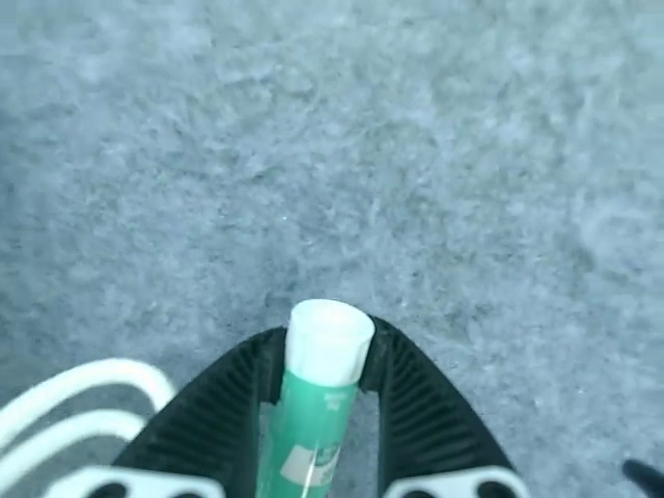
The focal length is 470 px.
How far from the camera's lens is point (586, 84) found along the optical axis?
115 mm

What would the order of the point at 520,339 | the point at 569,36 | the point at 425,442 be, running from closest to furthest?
the point at 425,442
the point at 569,36
the point at 520,339

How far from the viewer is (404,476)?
0.257 feet

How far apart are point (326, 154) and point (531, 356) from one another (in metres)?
0.09

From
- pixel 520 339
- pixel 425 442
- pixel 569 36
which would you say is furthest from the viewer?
pixel 520 339

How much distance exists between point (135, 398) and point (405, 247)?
104 mm

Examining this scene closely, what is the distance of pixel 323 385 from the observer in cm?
11.4

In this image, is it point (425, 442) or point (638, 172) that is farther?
point (638, 172)

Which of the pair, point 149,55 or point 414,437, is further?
point 149,55

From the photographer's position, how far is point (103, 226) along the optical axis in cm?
13.5

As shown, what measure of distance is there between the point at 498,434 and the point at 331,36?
0.13 m

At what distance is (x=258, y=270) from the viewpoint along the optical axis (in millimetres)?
138

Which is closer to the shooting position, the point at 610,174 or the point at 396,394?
the point at 396,394

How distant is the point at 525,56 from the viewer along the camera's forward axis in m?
0.11

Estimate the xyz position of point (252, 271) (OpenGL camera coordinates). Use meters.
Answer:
(-0.027, -0.006, -0.138)

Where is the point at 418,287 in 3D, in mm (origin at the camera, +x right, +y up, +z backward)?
(22, -11, -137)

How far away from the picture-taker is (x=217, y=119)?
0.403 feet

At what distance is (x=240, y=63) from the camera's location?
117 millimetres

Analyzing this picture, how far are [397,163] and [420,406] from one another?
6.2 cm

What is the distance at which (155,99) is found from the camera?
122 mm

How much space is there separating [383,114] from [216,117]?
44 mm

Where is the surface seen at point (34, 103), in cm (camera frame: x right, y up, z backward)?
(-8.1, 3.9, -12.3)

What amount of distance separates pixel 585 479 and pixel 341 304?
10.6cm
